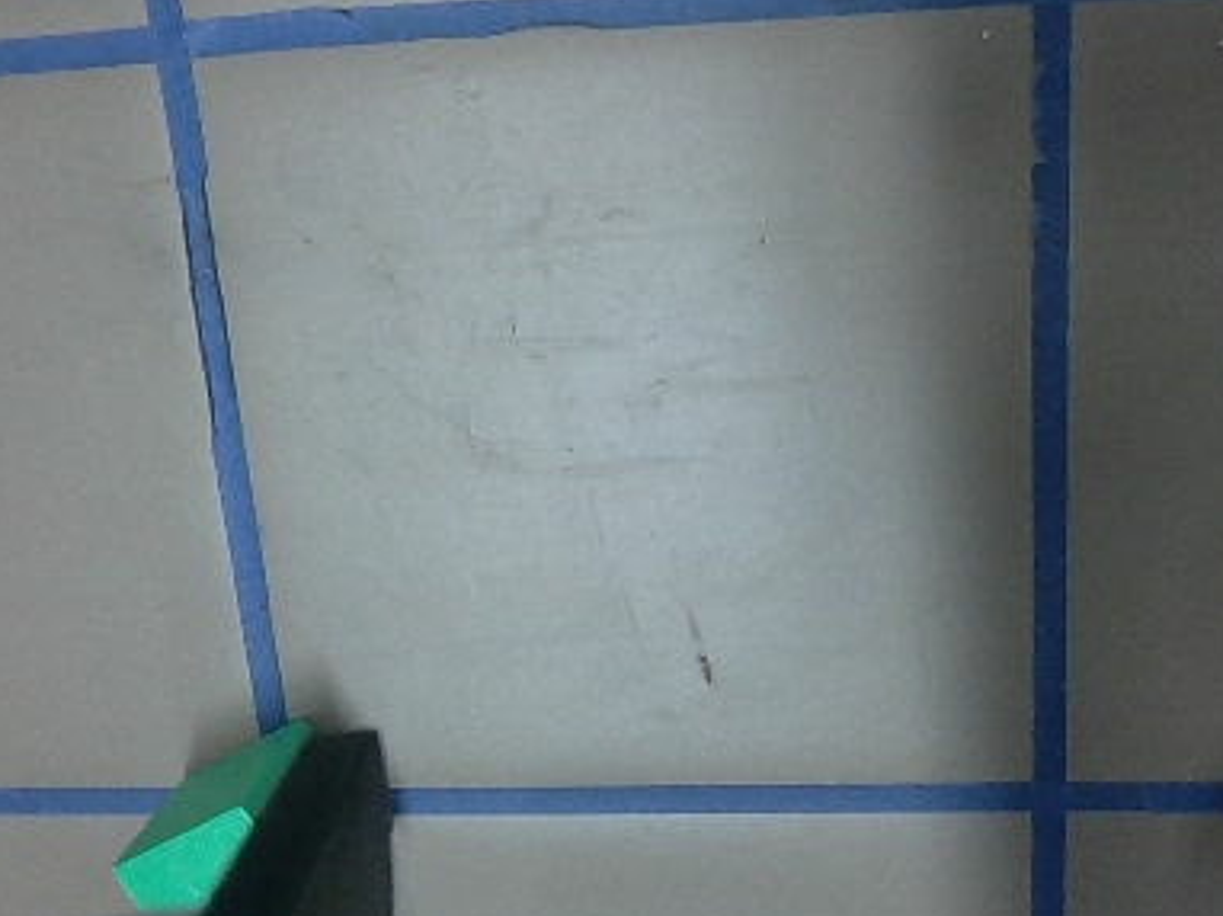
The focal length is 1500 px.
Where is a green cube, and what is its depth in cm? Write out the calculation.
Location: (177, 859)
Edge pixels: (146, 908), (250, 743)
Apparent size = sqrt((250 - 146)^2 + (908 - 743)^2) = 195 px
Real size: about 5.5 cm
Distance = focal length * real size / apparent size = 1500 * 5.5 / 195 = 42.3 cm
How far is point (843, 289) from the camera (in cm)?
41.4
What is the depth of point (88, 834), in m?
0.488
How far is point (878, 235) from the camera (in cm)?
40.8
